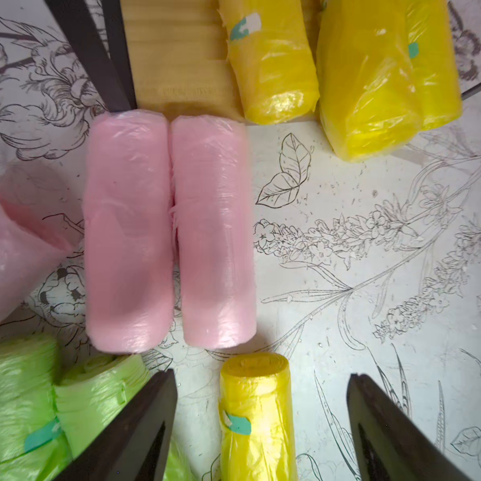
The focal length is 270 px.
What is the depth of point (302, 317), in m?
0.231
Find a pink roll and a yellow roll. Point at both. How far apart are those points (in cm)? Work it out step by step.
Pink roll: pixel (208, 141), depth ≈ 17.0 cm
Yellow roll: pixel (256, 398), depth ≈ 17.5 cm
Difference in the image plane ≈ 15.7 cm
Depth difference = 17.5 − 17.0 = 0.5 cm
Total distance = √(difference in the image plane² + depth difference²) = √(15.7² + 0.5²) = 15.7 cm
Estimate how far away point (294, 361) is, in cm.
22.7
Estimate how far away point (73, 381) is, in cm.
15.4
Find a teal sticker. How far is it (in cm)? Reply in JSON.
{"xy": [50, 429], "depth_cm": 15.6}
